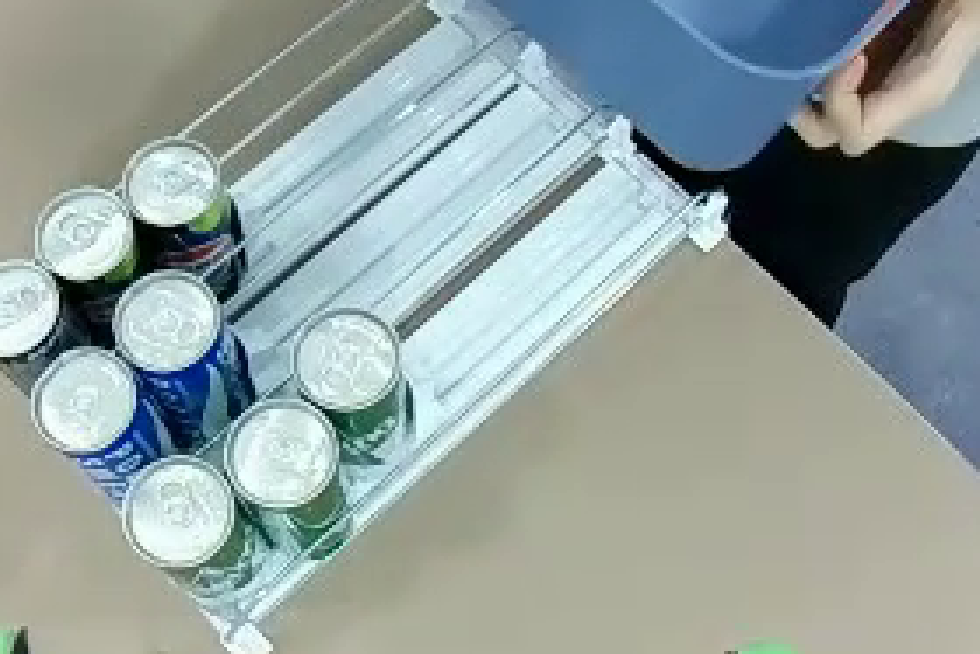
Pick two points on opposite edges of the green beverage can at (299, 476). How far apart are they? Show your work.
Real size ≈ 5.0 cm
Opposite edges: (231, 488), (342, 470)
Size in pixels = sqrt((342 - 231)^2 + (488 - 470)^2) = 112 px
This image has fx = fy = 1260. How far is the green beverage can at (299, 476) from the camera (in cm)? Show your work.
Distance = focal length * real size / size in pixels = 1260 * 5.0 / 112 = 56.2 cm
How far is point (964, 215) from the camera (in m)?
1.684
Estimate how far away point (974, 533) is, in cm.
66.3
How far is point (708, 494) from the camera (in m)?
0.685
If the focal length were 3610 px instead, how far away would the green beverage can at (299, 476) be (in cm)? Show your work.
Distance = focal length * real size / size in pixels = 3610 * 5.0 / 112 = 161.2 cm
